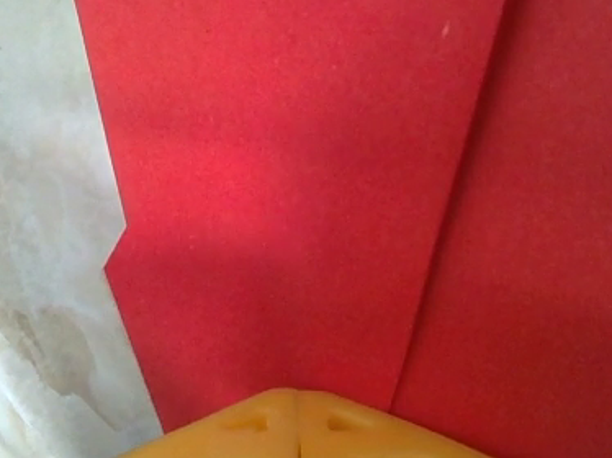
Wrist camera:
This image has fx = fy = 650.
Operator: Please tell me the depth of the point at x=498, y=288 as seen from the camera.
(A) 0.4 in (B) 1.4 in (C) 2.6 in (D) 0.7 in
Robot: C
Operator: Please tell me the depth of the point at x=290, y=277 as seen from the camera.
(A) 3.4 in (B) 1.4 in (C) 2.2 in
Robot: A
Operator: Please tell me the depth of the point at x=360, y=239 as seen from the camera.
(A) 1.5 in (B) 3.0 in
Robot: B
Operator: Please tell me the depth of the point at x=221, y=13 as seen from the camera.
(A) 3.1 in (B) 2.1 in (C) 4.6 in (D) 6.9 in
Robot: A
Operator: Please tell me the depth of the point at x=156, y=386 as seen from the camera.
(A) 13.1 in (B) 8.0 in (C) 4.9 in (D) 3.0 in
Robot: C
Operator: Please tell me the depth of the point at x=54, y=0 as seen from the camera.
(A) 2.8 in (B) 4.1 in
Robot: B
